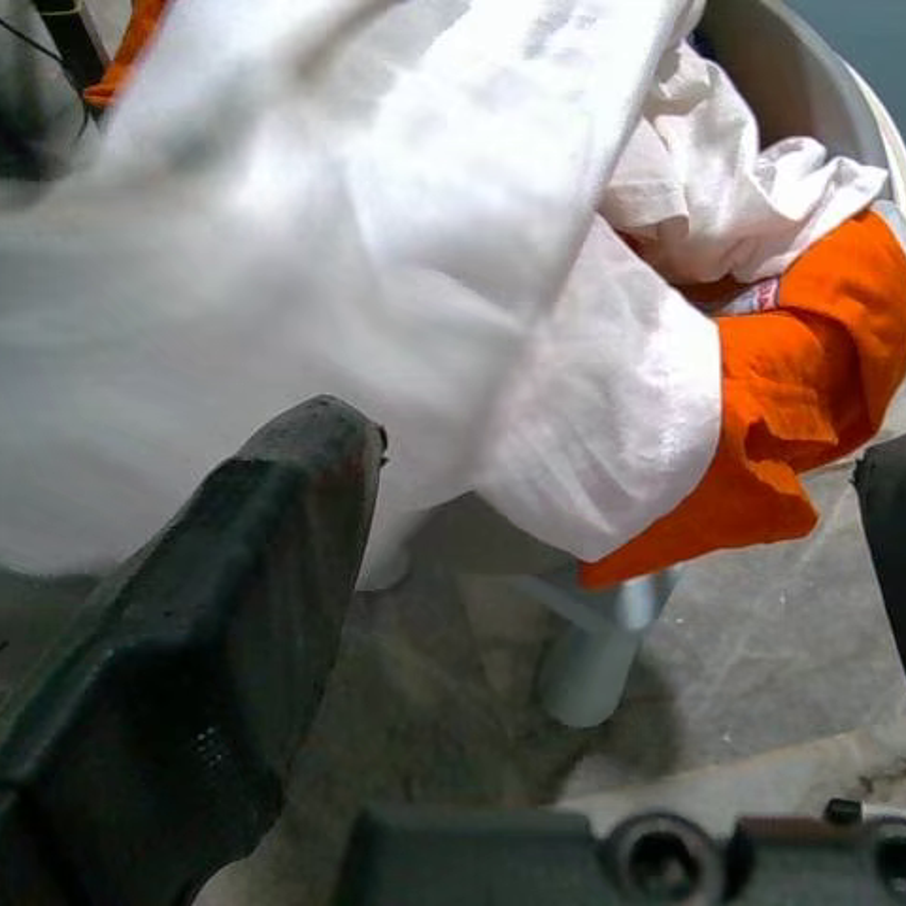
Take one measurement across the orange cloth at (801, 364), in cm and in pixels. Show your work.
Real size ≈ 15.0 cm
Edges: (699, 553), (880, 222)
Apparent size = √((880 − 699)² + (553 − 222)²) = 377 px
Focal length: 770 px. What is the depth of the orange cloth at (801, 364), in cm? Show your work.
Depth = focal length × real size ÷ apparent size = 770 × 15.0 ÷ 377 = 30.6 cm
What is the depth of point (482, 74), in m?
0.250
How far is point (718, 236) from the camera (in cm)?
31.1
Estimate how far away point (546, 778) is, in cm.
73.9
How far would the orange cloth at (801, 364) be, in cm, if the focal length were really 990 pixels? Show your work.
Depth = focal length × real size ÷ apparent size = 990 × 15.0 ÷ 377 = 39.4 cm
